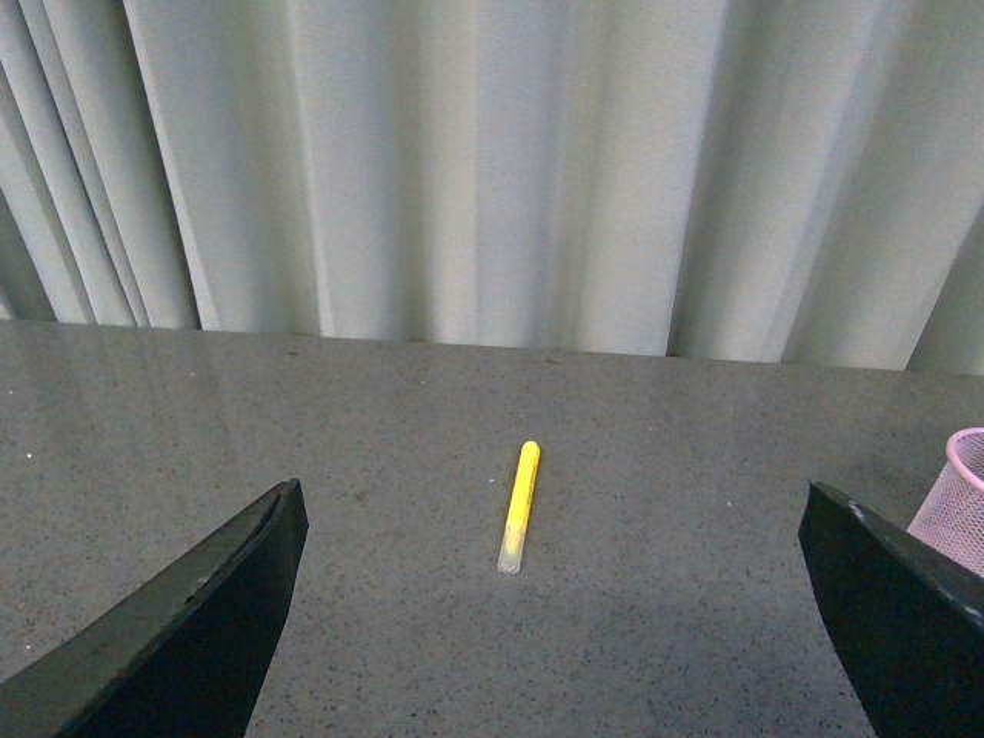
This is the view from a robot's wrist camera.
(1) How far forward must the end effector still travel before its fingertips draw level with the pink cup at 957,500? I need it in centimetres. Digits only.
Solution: 22.6
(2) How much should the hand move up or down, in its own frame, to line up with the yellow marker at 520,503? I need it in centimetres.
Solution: down by 24.4
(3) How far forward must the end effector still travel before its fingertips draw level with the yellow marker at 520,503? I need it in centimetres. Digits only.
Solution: 27.7
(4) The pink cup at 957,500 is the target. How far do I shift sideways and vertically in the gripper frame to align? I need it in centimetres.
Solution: right by 29.6 / down by 19.9
